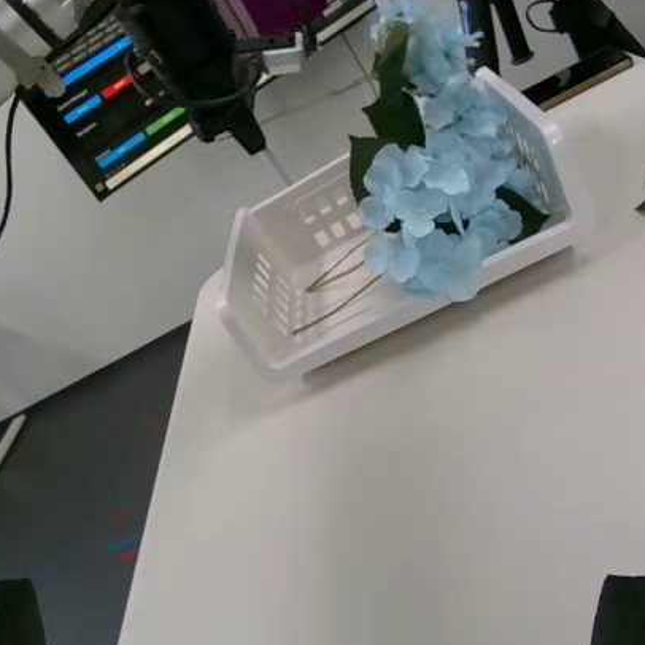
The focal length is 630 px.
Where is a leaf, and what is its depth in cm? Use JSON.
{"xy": [399, 118], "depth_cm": 58.7}
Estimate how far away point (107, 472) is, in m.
2.300
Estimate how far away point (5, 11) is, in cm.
52.4
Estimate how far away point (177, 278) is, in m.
2.776
